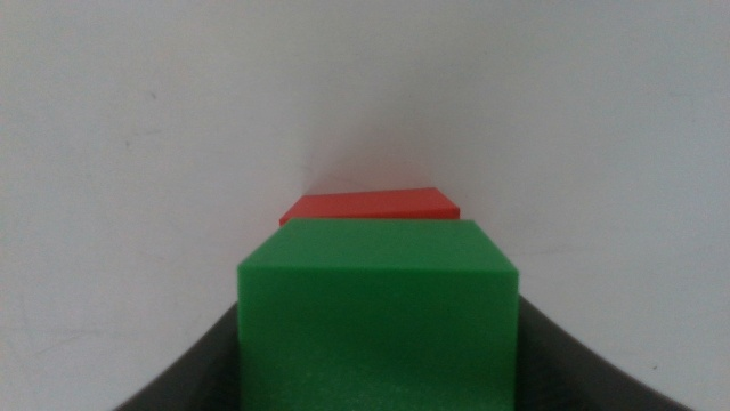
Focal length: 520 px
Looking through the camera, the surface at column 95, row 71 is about 18 centimetres away.
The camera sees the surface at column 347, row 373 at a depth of 10 centimetres.
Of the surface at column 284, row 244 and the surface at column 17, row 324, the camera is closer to the surface at column 284, row 244.
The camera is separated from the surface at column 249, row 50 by 18 centimetres.
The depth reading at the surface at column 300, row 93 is 19 centimetres.
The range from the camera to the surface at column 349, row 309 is 10 centimetres.
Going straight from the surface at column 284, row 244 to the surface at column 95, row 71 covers 11 centimetres.
